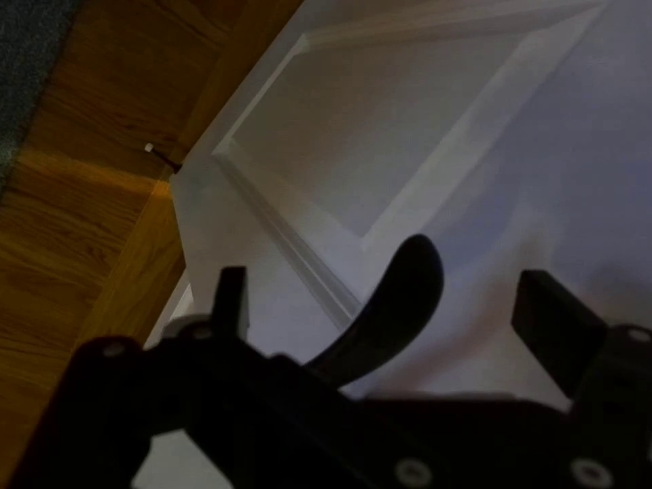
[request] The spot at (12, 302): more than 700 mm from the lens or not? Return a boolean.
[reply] True
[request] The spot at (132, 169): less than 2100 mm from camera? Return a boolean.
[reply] True
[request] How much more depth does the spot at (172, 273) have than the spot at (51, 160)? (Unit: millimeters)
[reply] 157 mm
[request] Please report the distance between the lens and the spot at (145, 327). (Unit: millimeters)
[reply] 1127 mm
